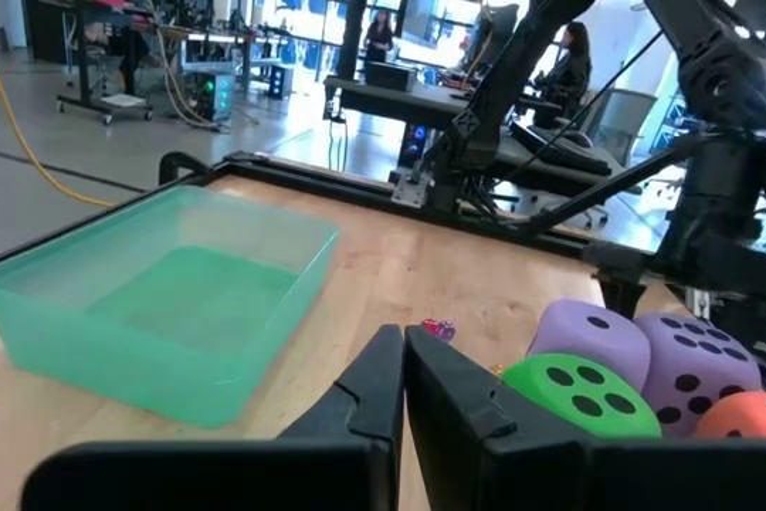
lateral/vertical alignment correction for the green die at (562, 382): 11.4 cm right, then 11.1 cm down
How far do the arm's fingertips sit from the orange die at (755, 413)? 32.1 cm
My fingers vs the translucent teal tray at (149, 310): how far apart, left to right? 19.4 cm left
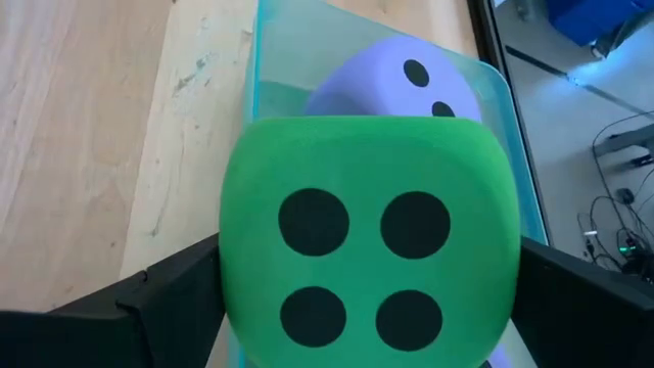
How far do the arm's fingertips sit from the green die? 3.2 cm
